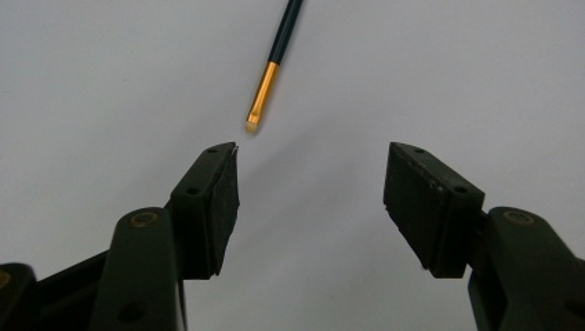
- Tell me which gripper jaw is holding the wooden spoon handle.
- Neither; the jaws are empty.
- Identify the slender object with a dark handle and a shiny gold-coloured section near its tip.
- It is a small brush, like a paintbrush or makeup brush.
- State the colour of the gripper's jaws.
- The gripper's jaws are black.
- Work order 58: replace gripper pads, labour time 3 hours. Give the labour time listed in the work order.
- 3 hours
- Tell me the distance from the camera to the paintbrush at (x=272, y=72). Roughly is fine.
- About 167 mm
